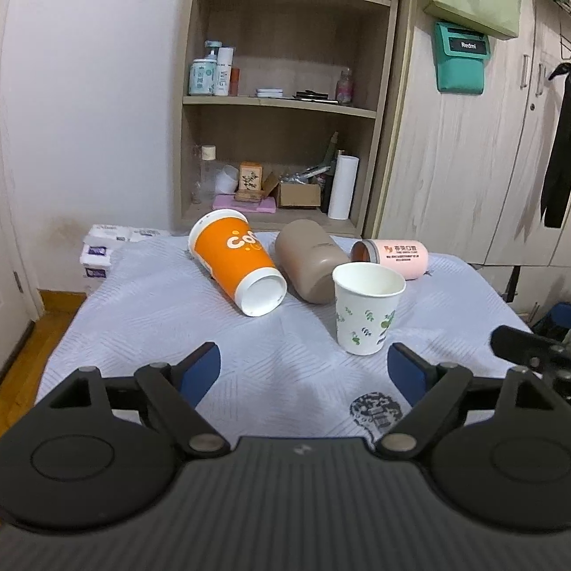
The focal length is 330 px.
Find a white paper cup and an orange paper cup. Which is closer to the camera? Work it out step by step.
White paper cup: pixel (365, 309), depth ≈ 29.8 cm
Orange paper cup: pixel (235, 261), depth ≈ 36.1 cm
Comparison: 29.8 < 36.1
Answer: white paper cup
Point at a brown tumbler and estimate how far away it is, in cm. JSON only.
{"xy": [310, 265], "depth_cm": 37.1}
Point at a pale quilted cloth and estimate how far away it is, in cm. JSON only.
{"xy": [156, 316], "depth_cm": 34.4}
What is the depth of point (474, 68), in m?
0.57
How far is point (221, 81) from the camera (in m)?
0.66
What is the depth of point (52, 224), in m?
1.05
